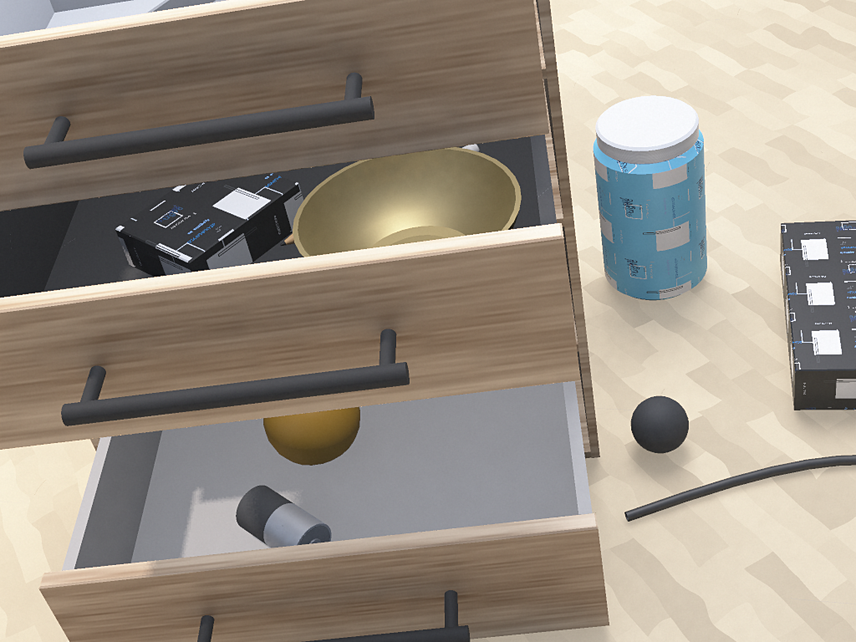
If I'm looking through this camera, how far away is the jar seen at <651, 196>? No need to be exact. Answer: 92 cm
Estimate depth: the ball seen at <659, 425>. No need to be exact. Answer: 84 cm
Tell me if the surface at <217, 580> is beyond 170 cm from the camera. Write 1 for yes and 0 for no. Answer: 0
At what distance from the camera does the bowl seen at <407, 201> appear? No need to be exact. Answer: 75 cm
What's the z-distance of the battery seen at <278, 520> from the camera? No need to be exact. Answer: 82 cm
How far does the camera sit from the surface at <21, 124>? No need to be exact. Answer: 62 cm
between the surface at <78, 593> and the surface at <202, 546> which is further from camera Answer: the surface at <202, 546>
Tell me how far it is between the bowl seen at <407, 201> and the jar seen at <651, 196>. No need to be exact. Answer: 25 cm
